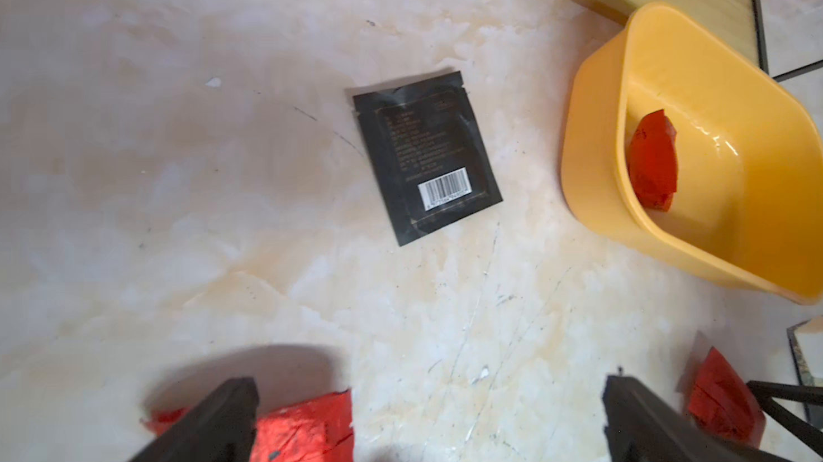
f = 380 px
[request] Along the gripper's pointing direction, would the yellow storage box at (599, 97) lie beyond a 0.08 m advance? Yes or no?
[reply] yes
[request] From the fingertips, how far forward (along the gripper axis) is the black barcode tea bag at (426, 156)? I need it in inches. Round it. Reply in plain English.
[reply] Projected onto the approach axis, the distance from the fingertips to the black barcode tea bag at (426, 156) comes to 6 in.
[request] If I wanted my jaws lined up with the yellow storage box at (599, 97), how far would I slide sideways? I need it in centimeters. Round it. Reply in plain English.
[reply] Measured left/right from the fingertips, the yellow storage box at (599, 97) sits 11 cm to the right.
